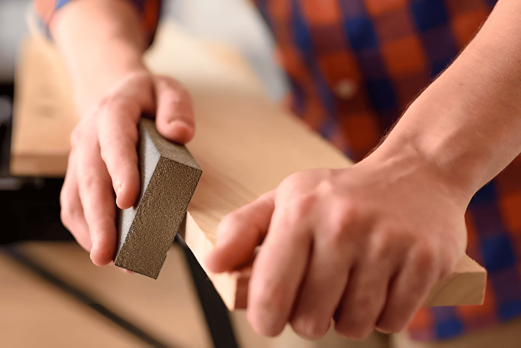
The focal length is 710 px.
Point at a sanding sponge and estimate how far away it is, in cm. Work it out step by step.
Pixel: (156, 203)
Edge pixels: (140, 273), (170, 143)
Apparent span = sqrt((170 - 140)**2 + (273 - 143)**2) = 133 px
Physical span ~ 7.6 cm
Distance from the camera = focal length * physical span / apparent span = 710 * 7.6 / 133 = 40.6 cm
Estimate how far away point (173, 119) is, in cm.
46.5
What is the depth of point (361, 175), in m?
0.37
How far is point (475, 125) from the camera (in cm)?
39.0
